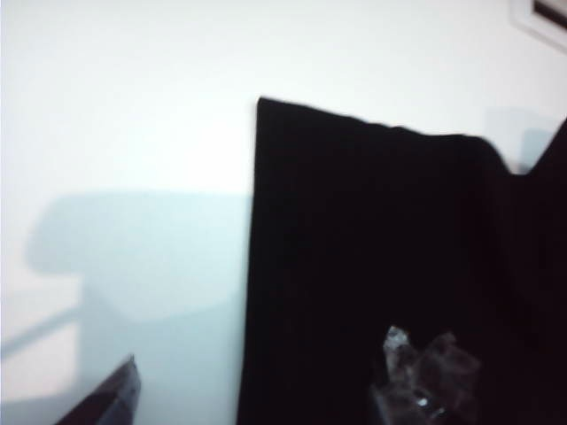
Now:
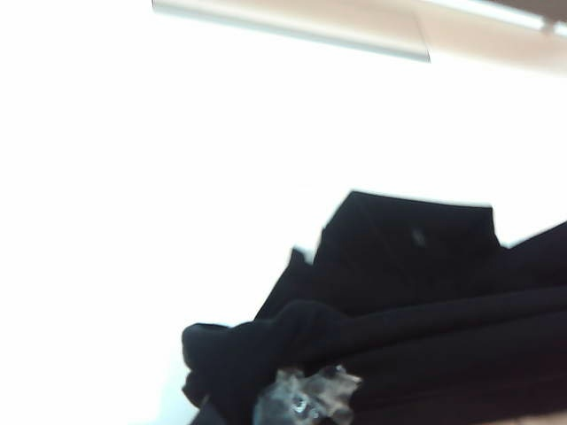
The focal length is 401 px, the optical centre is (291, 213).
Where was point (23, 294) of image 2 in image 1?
out of view
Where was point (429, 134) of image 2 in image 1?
out of view
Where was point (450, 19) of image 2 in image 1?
out of view
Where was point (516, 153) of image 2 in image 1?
out of view
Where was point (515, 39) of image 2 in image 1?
out of view
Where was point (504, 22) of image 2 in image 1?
out of view
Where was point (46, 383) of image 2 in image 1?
out of view
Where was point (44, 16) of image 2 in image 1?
out of view
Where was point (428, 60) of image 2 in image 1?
out of view
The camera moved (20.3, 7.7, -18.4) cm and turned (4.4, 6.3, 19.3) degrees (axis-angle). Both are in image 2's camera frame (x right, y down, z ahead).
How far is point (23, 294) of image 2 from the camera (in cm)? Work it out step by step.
In image 1: out of view, so can't triangulate
Depth ≈ 28.0 cm
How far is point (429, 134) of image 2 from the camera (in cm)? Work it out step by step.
In image 1: out of view, so can't triangulate
Depth ≈ 50.1 cm
